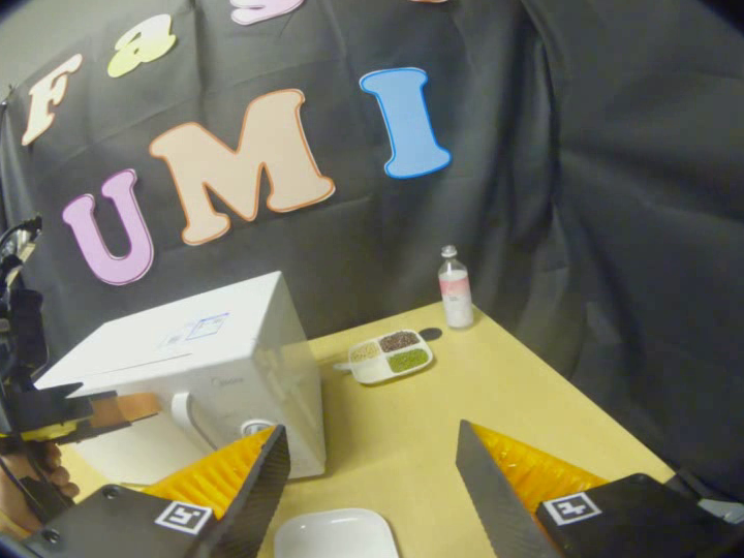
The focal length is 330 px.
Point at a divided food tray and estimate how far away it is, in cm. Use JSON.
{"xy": [390, 354], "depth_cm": 62.8}
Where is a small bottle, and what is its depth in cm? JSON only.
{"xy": [454, 287], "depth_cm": 61.7}
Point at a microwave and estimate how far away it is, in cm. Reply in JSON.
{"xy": [199, 358], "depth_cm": 29.9}
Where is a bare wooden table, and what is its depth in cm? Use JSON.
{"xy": [428, 409], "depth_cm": 47.2}
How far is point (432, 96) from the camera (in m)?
0.610
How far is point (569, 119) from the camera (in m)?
0.592
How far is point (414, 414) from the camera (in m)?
0.468
